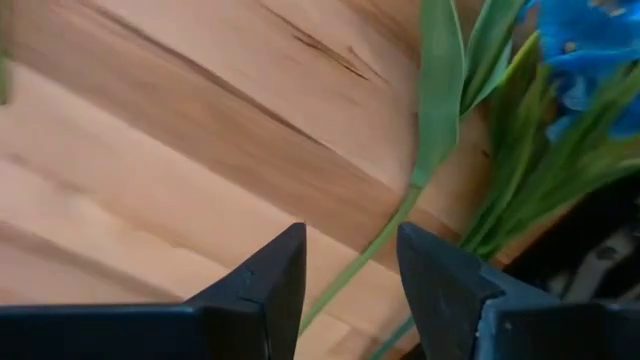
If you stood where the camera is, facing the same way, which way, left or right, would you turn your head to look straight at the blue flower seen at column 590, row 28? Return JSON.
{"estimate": "right"}

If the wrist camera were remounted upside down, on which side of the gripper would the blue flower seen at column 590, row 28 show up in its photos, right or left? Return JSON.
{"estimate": "left"}

